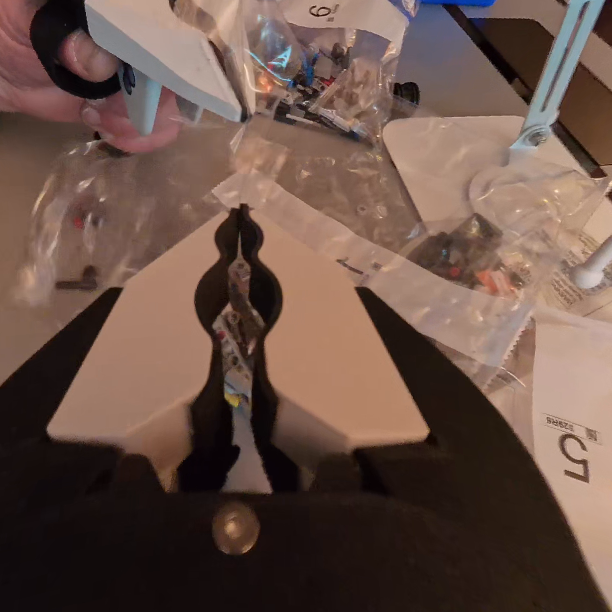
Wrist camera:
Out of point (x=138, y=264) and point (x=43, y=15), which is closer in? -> point (x=43, y=15)
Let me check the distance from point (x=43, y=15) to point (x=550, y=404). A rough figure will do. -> 29 cm
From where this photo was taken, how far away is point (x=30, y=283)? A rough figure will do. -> 22 cm
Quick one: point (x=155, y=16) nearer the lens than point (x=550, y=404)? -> yes
